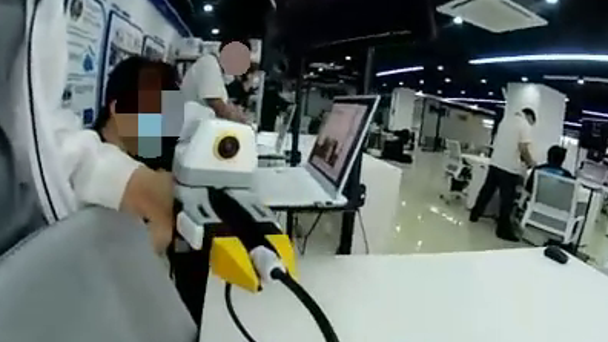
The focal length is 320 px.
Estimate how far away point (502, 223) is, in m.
3.37
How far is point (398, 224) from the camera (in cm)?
343.1
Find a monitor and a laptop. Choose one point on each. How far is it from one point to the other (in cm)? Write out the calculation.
Monitor: at (335, 152), depth: about 79.2 cm
Laptop: at (312, 186), depth: about 81.0 cm
Difference in the image plane: about 10.1 cm
Depth difference = 81.0 - 79.2 = 1.8 cm
Distance = sqrt(difference in the image plane^2 + depth difference^2) = sqrt(10.1^2 + 1.8^2) = 10.3 cm
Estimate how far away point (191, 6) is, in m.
3.69
